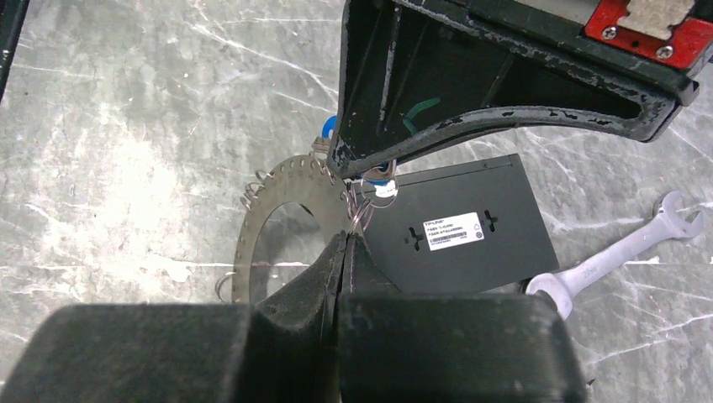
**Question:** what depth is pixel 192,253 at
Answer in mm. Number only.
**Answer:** 255

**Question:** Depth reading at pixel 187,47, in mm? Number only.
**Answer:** 296

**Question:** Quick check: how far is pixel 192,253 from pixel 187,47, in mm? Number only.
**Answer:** 169

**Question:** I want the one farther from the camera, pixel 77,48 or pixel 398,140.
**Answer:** pixel 77,48

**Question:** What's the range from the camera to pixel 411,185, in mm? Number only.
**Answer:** 277

